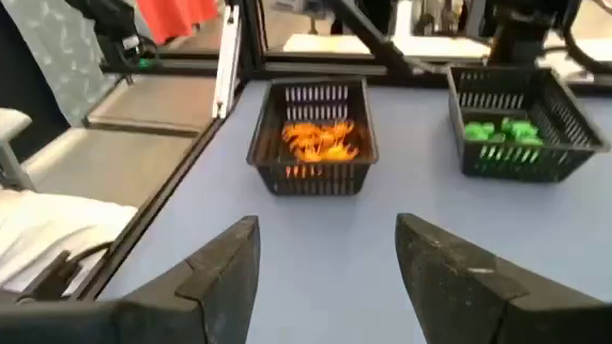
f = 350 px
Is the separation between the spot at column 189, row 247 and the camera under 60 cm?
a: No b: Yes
b
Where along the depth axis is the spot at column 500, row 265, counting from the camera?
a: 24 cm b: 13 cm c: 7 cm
c
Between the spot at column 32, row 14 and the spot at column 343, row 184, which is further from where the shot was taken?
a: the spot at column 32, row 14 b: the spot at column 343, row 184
a
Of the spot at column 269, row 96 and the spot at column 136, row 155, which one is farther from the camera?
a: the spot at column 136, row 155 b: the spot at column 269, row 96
a
